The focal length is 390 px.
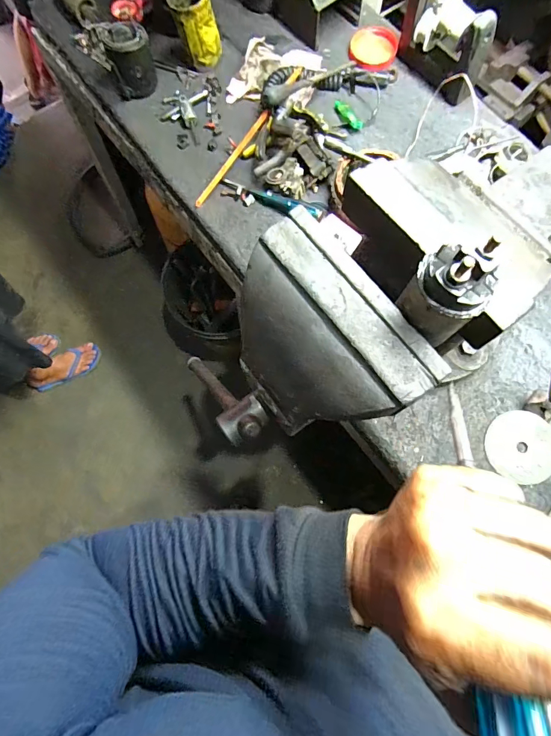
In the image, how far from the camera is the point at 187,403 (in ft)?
4.39

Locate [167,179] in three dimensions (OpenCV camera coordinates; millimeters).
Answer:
(-190, -332, 689)

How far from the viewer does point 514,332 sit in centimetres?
60.9

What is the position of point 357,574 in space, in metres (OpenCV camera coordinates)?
(0.047, 0.119, 0.226)

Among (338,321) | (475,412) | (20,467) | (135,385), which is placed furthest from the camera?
(135,385)

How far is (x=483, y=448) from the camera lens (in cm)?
55.9

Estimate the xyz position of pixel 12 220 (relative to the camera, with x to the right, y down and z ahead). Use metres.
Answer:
(-0.991, -0.556, 1.472)

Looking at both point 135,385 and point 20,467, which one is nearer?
point 20,467

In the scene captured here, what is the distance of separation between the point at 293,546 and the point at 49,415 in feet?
3.98

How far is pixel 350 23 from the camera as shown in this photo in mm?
747

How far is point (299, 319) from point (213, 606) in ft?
0.73

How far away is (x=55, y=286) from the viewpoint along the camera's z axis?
1.40 meters

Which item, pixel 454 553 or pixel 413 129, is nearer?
pixel 454 553

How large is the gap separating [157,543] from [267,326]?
203 millimetres

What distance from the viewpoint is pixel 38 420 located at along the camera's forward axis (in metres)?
1.20

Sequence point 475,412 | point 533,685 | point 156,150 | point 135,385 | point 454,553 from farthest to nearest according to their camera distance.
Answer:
point 135,385 → point 156,150 → point 475,412 → point 454,553 → point 533,685

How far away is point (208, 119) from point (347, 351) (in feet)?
2.02

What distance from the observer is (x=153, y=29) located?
79.8cm

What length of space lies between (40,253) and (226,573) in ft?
5.01

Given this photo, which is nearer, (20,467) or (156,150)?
(156,150)

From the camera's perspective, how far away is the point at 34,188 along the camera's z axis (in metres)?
1.51

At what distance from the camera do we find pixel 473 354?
0.55 metres

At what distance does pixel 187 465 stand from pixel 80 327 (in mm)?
613
